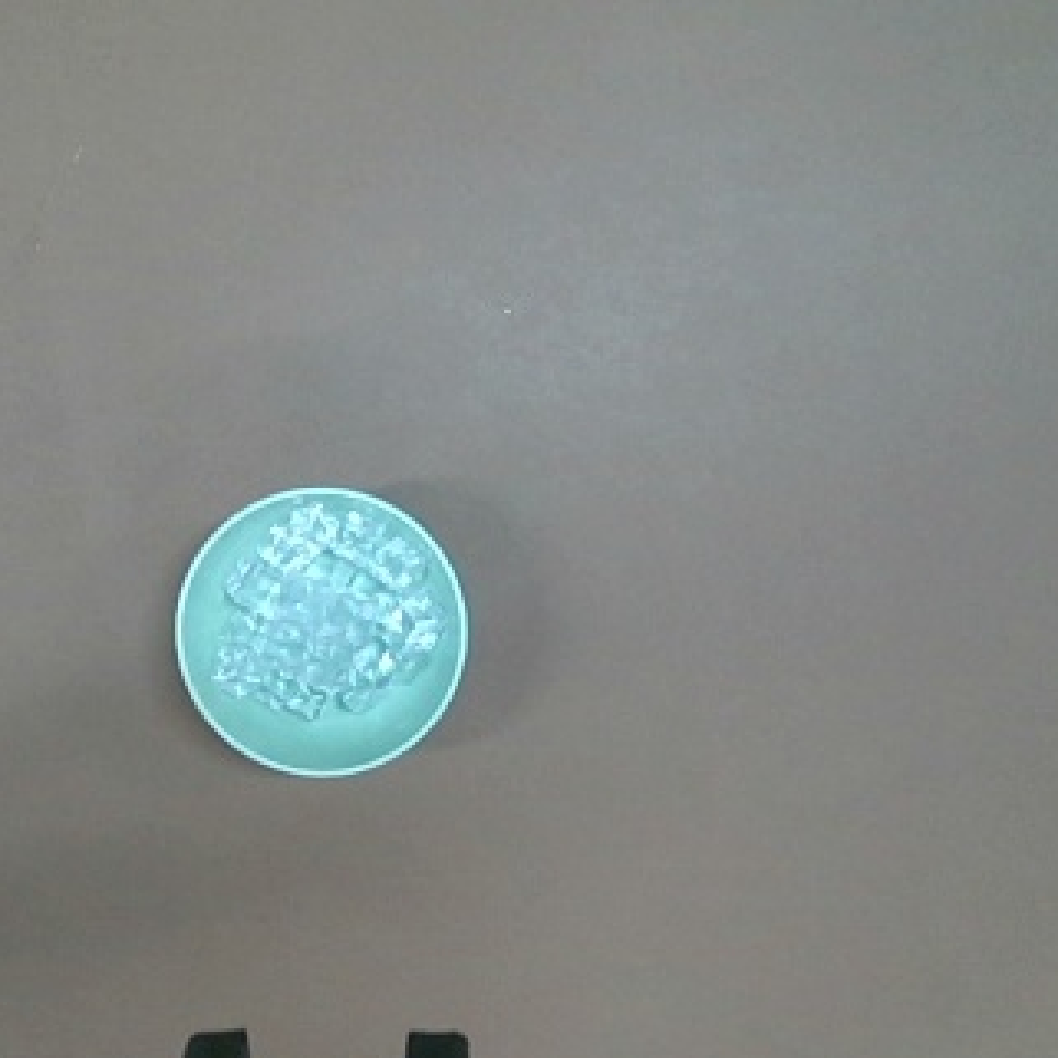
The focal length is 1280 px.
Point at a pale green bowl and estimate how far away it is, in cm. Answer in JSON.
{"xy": [196, 591], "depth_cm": 59.5}
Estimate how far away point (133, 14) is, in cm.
60.2
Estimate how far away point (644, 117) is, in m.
0.607
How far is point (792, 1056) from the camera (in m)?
0.668
